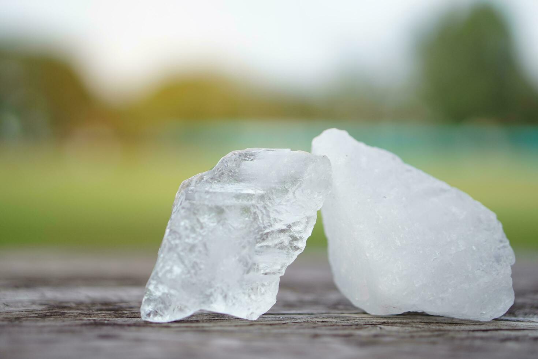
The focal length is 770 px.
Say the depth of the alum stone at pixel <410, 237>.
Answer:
18.3 centimetres
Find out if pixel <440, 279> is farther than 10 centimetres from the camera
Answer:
yes
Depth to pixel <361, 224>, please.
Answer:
18.4 centimetres
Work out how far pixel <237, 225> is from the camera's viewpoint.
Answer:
18.1 centimetres
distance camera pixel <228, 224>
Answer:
18.1 centimetres
